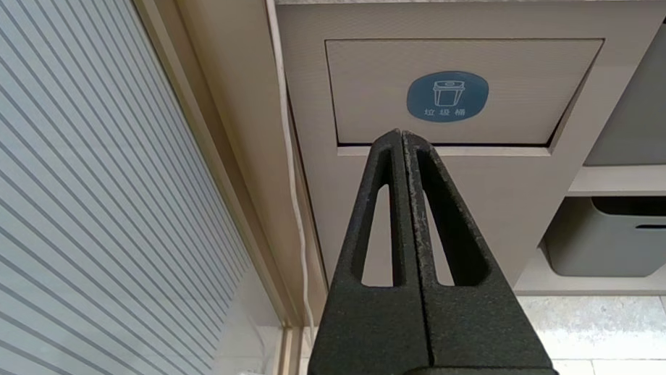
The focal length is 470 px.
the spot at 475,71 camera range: 0.534 meters
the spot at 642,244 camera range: 0.910 meters
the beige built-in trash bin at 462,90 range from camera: 0.562 meters
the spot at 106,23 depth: 0.336 meters
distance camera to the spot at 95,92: 0.332 meters
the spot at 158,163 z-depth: 0.424 meters
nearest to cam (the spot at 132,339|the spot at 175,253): The spot at 132,339
